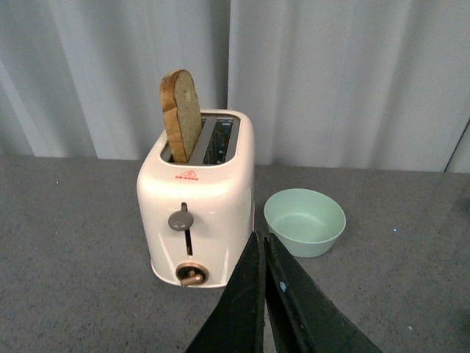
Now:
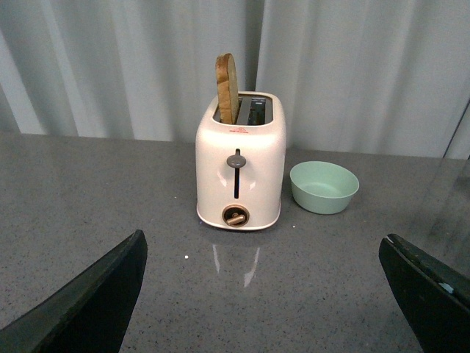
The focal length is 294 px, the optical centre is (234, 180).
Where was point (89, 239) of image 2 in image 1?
[17, 303]
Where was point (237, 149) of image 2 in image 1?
[183, 203]
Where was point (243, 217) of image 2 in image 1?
[200, 277]
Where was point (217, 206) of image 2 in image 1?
[170, 263]
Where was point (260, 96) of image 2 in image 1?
[227, 116]
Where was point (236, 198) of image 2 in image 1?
[190, 255]
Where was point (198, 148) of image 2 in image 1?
[140, 199]
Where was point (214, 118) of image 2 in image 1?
[161, 155]
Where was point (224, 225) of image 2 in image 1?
[179, 283]
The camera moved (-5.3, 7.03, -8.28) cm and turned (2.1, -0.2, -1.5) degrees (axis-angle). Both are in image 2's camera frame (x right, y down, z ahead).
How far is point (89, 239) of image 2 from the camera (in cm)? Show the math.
In image 1: (17, 303)
Lens distortion: small
Corrected for the turn = (17, 303) rotated by (-2.1, 0.2, 1.5) degrees = (12, 310)
Parallax in x = 12 − 89 = -77 px
Pixels from centre = 12 − 234 = -222 px
Depth = (focal length × move right − pixels from centre × move ahead) / parallax = (294 × (-5.3) − (-222) × (-8.28)) / (-77) = (-1558.2 − 1838.16) / (-77) = -3396.36 / (-77) = 44.1 cm
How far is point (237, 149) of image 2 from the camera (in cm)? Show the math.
In image 1: (183, 203)
Lens distortion: small
Corrected for the turn = (183, 203) rotated by (-2.1, 0.2, 1.5) degrees = (183, 213)
Parallax in y = 213 − 149 = 64 px
Pixels from centre = 213 − 180 = 33 px
Depth = (focal length × move down − pixels from centre × move ahead) / parallax = (294 × 7.03 − 33 × (-8.28)) / 64 = (2066.82 − (-273.24)) / 64 = 2340.06 / 64 = 36.6 cm
